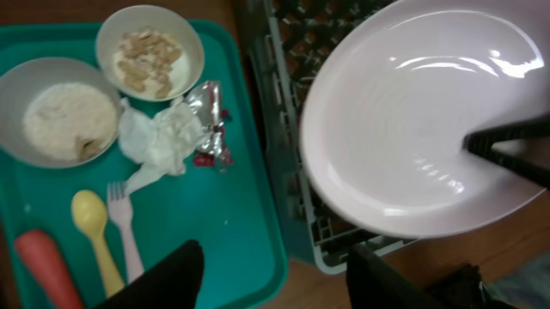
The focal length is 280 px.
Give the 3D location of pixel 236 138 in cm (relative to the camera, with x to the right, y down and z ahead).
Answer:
(-5.8, -2.5, 41.3)

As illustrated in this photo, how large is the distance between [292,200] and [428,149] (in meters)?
0.201

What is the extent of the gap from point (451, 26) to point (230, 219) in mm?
332

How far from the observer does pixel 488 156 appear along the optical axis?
20.5 cm

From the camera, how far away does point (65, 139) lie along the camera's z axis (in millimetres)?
322

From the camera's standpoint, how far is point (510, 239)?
2.041ft

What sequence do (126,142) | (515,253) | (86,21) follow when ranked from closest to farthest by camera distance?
(126,142), (86,21), (515,253)

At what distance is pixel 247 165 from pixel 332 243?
181 mm

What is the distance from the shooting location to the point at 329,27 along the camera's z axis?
1.532ft

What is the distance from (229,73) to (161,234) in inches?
9.67

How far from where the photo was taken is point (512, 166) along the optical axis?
196mm

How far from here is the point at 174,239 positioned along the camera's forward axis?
36.9cm

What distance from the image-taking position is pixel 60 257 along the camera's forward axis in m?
0.308

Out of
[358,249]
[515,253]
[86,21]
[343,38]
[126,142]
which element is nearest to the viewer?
[358,249]

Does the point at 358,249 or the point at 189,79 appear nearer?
the point at 358,249

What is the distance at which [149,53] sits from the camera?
1.209 ft

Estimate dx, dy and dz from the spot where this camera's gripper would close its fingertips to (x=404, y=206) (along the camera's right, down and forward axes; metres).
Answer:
(0.097, 0.005, 0.114)

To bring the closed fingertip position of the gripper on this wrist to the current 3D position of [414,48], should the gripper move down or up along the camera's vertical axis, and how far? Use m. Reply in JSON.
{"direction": "up", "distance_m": 0.106}

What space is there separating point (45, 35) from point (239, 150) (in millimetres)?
274

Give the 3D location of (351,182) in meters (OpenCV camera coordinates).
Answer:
(0.054, 0.020, 0.201)

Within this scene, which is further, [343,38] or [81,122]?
[343,38]

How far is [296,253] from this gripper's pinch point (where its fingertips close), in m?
0.306

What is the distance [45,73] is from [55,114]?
4.6cm

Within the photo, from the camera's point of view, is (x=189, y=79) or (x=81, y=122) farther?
(x=189, y=79)

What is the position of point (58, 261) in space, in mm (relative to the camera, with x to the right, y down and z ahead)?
(-239, 117, 304)

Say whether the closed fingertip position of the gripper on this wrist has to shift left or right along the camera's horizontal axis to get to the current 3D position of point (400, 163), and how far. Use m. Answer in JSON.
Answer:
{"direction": "right", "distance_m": 0.091}

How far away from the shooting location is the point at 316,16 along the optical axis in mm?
472
